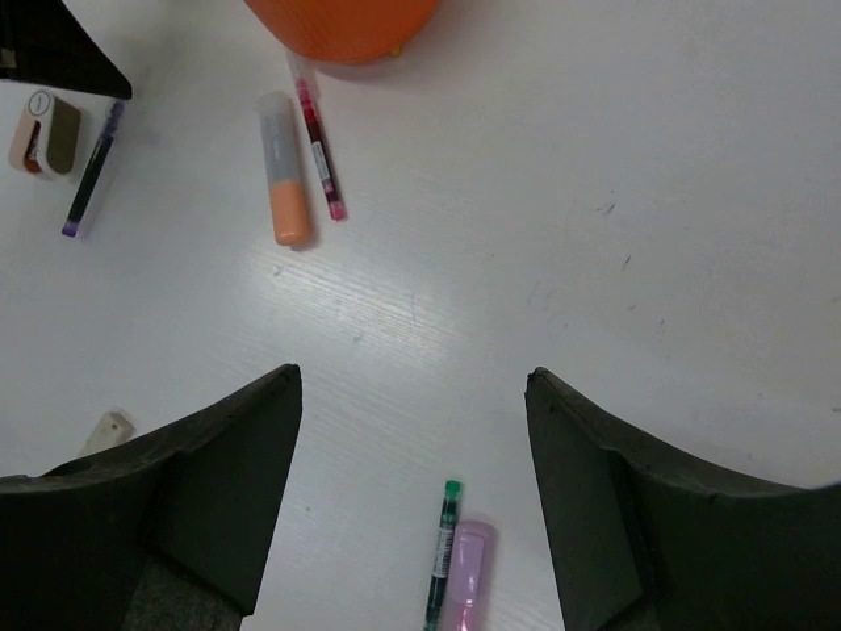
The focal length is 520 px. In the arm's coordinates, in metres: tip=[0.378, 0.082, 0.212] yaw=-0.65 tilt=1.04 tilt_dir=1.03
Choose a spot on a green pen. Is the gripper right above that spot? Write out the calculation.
Green pen: at (454, 487)
Where the gripper would land: (480, 388)
Gap right in the image ~ -0.017 m
Gap up in the image ~ -0.062 m
Image right, in the arm's axes = (cos(yaw), sin(yaw)) = (cos(-0.65), sin(-0.65)) = (0.796, -0.605)
Image up, in the arm's axes = (-sin(yaw), cos(yaw)) = (0.605, 0.796)
Move = gap right * image right + gap up * image up = -0.017 * (0.796, -0.605) + (-0.062) * (0.605, 0.796) = (-0.051, -0.039) m
Goal = tip + move = (0.378, 0.082) + (-0.051, -0.039) = (0.327, 0.043) m
Distance to move = sqrt((-0.051)**2 + (-0.039)**2) = 0.064 m
Lined up (within 0.02 m)? 0.064 >= 0.02, so no
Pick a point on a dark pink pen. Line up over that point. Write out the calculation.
Dark pink pen: at (310, 115)
Where the gripper would land: (480, 388)
Gap right in the image ~ -0.121 m
Gap up in the image ~ 0.198 m
Image right, in the arm's axes = (cos(yaw), sin(yaw)) = (cos(-0.65), sin(-0.65)) = (0.796, -0.605)
Image up, in the arm's axes = (-sin(yaw), cos(yaw)) = (0.605, 0.796)
Move = gap right * image right + gap up * image up = -0.121 * (0.796, -0.605) + 0.198 * (0.605, 0.796) = (0.023, 0.231) m
Goal = tip + move = (0.378, 0.082) + (0.023, 0.231) = (0.401, 0.313) m
Distance to move = sqrt(0.023**2 + 0.231**2) = 0.232 m
Lined up before moving (within 0.02 m)? 0.232 >= 0.02, so no
